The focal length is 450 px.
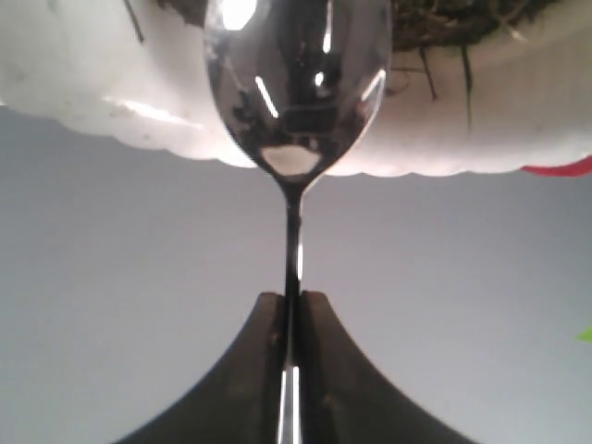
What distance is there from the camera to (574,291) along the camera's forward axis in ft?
2.314

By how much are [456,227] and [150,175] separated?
481 mm

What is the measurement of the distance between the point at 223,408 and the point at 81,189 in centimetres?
70.7

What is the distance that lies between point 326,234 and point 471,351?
277mm

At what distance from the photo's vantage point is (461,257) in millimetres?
706

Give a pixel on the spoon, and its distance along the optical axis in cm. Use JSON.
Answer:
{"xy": [296, 83], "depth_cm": 10.1}

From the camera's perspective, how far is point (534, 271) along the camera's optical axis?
70.8cm

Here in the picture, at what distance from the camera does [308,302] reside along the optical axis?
10.7 cm

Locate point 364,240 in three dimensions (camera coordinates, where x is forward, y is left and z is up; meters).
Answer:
(0.701, -0.108, -0.058)

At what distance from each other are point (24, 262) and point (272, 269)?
36.6cm

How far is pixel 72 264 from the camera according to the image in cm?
68.5

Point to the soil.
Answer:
[452, 21]

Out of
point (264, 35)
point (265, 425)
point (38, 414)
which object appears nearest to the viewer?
point (265, 425)

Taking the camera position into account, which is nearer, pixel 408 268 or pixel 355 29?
pixel 355 29

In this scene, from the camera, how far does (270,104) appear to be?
10.4 centimetres

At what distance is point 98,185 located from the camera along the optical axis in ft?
2.298

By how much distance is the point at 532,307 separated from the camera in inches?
27.52

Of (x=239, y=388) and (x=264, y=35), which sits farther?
(x=264, y=35)

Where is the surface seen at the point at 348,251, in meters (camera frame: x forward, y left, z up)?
(0.698, -0.082, -0.073)
